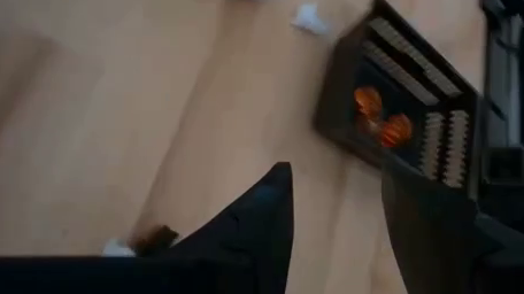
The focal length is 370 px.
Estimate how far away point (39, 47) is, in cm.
18.2
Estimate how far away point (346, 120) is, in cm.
24.2
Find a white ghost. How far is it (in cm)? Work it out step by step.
Position in the image: (309, 22)
Endpoints: (297, 11), (325, 23)
Size in pixels = sqrt((325 - 297)^2 + (23 - 11)^2) = 30 px
Actual size: about 2.5 cm
Distance from the camera = focal length * actual size / size in pixels = 370 * 2.5 / 30 = 30.8 cm
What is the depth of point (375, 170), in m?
0.322
